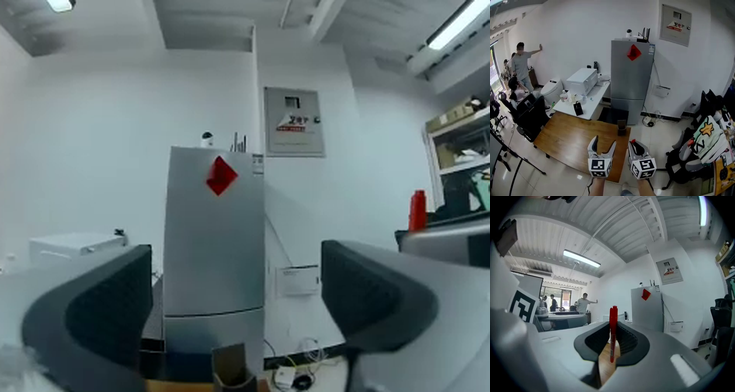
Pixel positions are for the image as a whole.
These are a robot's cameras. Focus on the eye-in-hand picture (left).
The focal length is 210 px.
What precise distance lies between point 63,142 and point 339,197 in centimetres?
227.6

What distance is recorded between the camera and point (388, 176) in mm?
1787

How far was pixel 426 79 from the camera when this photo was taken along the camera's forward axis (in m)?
2.01

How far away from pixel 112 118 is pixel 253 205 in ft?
4.51

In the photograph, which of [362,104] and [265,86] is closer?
[265,86]

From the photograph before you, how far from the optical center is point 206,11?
4.444 feet

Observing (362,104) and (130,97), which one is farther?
(362,104)

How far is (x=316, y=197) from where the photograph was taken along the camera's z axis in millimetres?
1488

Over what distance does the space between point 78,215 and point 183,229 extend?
3.660 feet

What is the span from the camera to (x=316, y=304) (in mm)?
1456

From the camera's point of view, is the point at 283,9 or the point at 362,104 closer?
the point at 283,9

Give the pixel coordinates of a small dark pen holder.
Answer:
(236, 387)

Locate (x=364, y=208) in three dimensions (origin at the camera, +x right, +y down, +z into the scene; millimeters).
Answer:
(898, 128, 1540)

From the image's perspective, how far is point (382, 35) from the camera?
1567 mm

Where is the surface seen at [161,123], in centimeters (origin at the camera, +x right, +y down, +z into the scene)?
(-68.0, -56.2, 154.4)

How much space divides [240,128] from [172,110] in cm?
59.1

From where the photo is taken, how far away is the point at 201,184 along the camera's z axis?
1019 millimetres

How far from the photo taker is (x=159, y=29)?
134.7 centimetres
